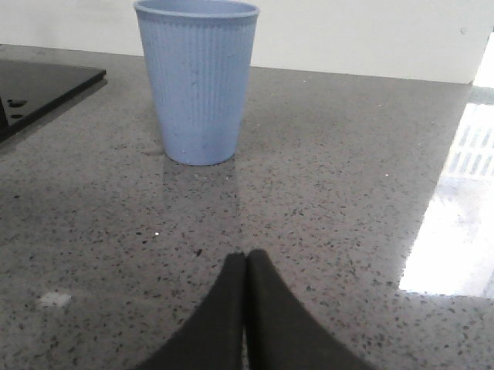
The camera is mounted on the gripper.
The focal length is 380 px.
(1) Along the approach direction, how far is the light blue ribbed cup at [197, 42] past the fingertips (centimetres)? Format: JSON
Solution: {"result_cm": 13.6}
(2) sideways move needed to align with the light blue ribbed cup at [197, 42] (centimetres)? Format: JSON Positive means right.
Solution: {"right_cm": -2.9}
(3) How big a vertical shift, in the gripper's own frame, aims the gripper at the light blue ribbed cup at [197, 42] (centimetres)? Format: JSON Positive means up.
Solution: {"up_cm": 6.7}
